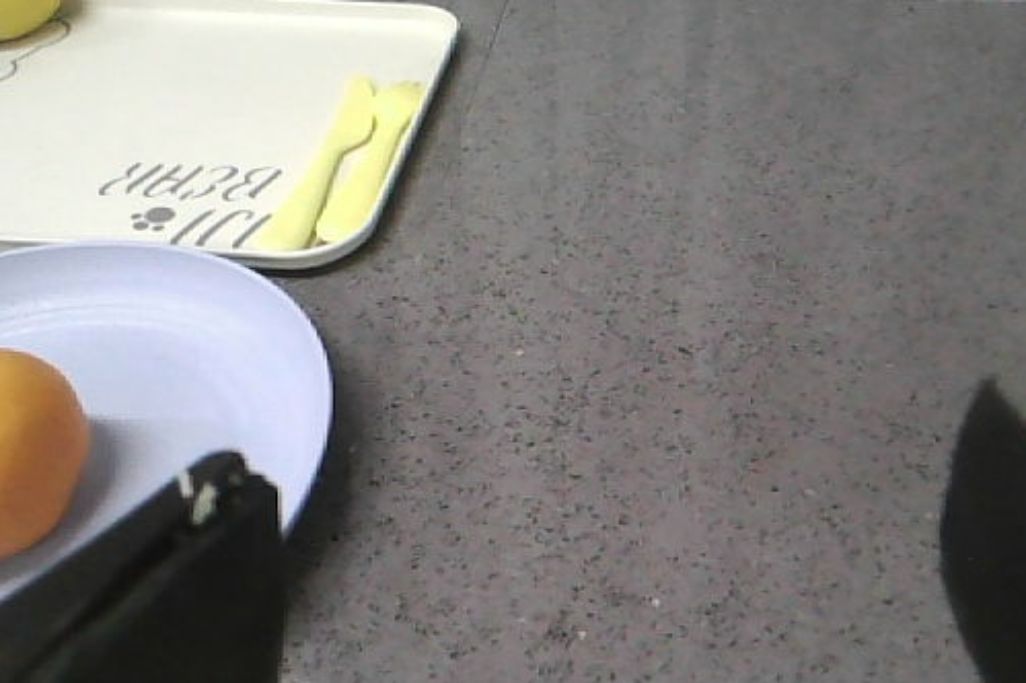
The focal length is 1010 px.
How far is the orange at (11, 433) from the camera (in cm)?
31.7
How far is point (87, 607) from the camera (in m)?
0.08
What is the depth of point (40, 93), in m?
0.58
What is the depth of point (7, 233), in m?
0.47
